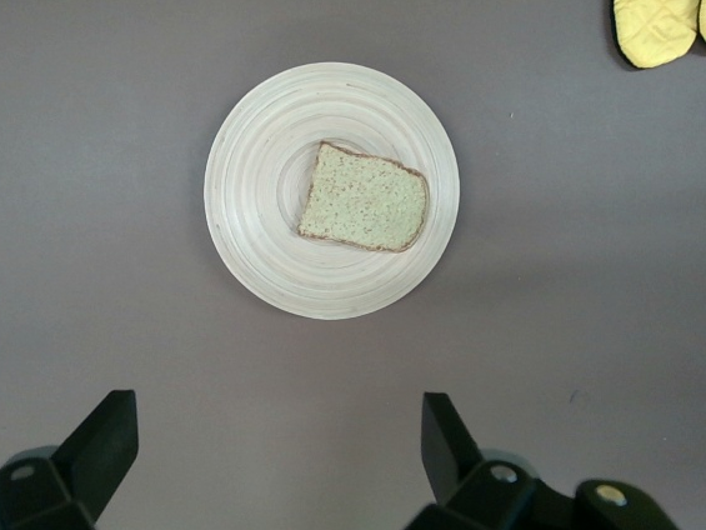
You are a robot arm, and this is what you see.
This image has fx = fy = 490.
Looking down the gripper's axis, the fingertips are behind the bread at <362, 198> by 426 millimetres.
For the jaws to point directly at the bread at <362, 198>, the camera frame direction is up.
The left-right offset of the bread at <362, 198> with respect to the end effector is 73 millimetres right.
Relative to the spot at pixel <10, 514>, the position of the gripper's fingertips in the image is higher.
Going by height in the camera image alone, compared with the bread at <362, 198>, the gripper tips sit lower.
